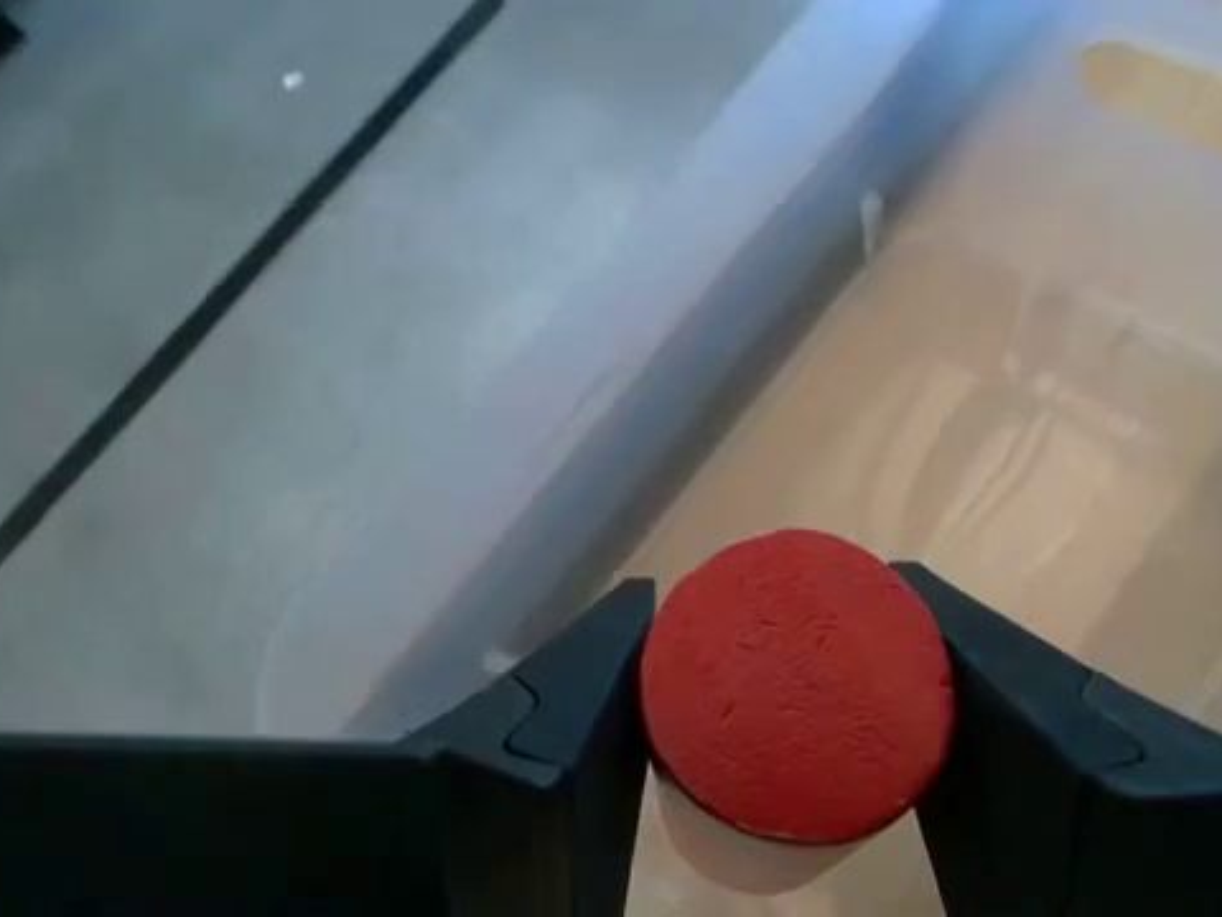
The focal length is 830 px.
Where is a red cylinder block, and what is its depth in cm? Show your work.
Location: (795, 681)
Endpoints: (796, 531), (796, 844)
Size in pixels = 844 − 531 = 313 px
Real size ≈ 2.9 cm
Distance from the camera = focal length × real size / size in pixels = 830 × 2.9 / 313 = 7.7 cm
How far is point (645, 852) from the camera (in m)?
0.183
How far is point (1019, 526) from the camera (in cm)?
19.1
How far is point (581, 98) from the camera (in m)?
1.458
